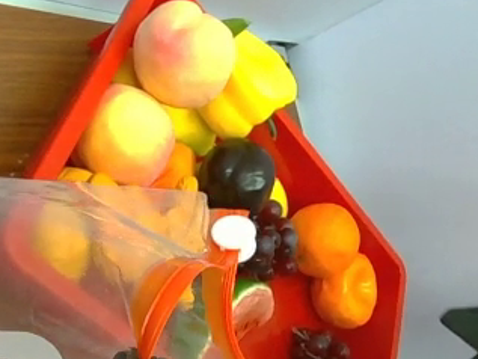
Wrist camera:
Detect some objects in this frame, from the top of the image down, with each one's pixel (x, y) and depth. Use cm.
peach: [184, 56], 39.8 cm
yellow bell pepper: [261, 83], 45.5 cm
peach: [130, 139], 40.0 cm
orange fruit: [181, 163], 46.4 cm
orange fruit: [329, 236], 57.4 cm
purple grape bunch: [276, 243], 51.8 cm
orange fruit: [347, 299], 61.8 cm

